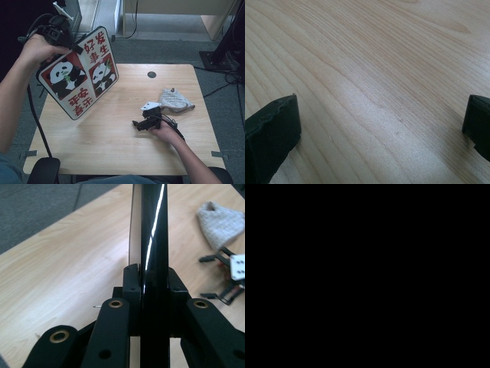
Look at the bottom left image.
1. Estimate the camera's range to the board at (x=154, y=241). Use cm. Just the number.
8.2
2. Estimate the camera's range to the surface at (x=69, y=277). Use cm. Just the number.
40.8
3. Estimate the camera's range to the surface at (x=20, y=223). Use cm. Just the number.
109.0
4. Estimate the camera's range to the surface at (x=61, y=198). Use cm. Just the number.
116.5
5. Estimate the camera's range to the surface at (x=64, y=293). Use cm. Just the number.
39.8
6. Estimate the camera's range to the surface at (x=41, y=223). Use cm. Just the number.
110.9
